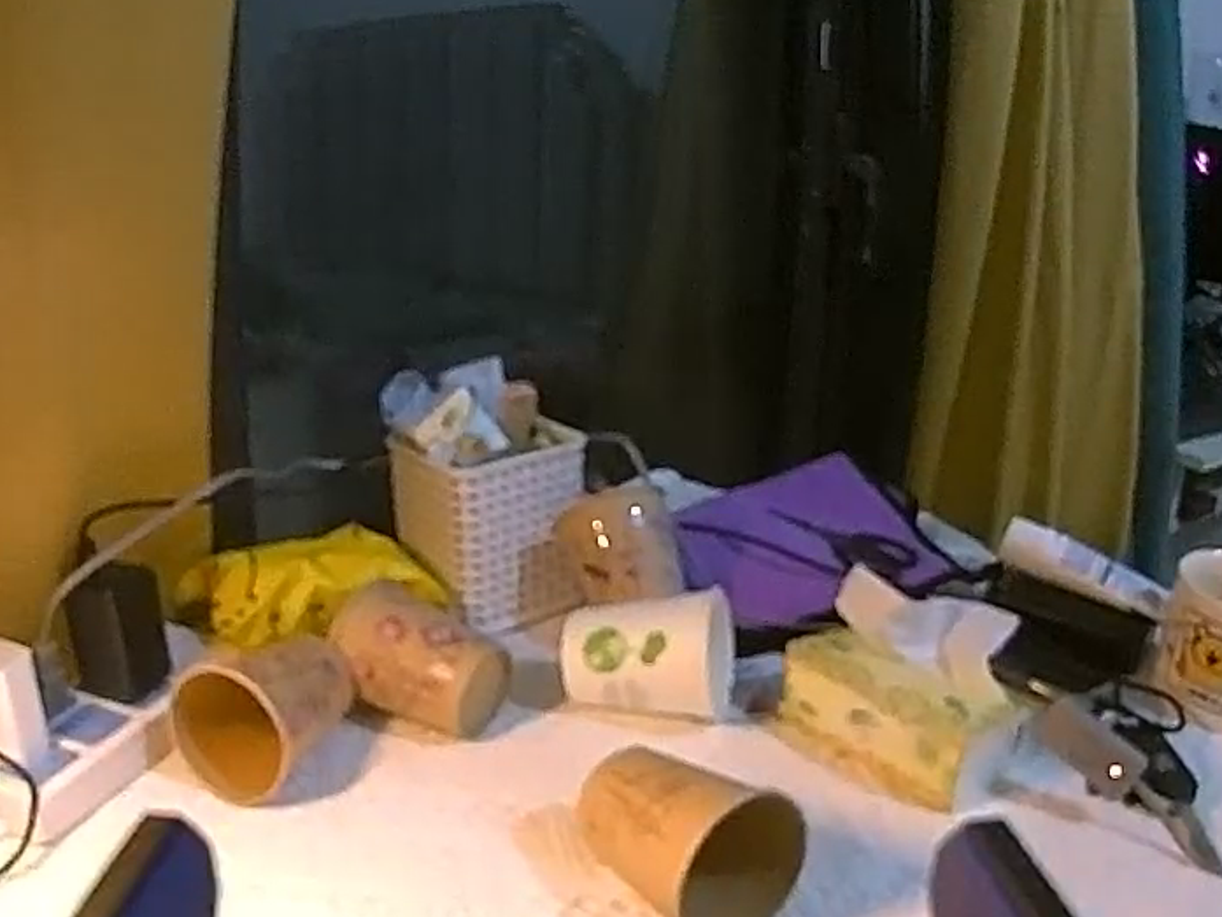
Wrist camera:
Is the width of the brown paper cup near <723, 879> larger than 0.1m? nope
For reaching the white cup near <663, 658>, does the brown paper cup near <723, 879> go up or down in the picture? up
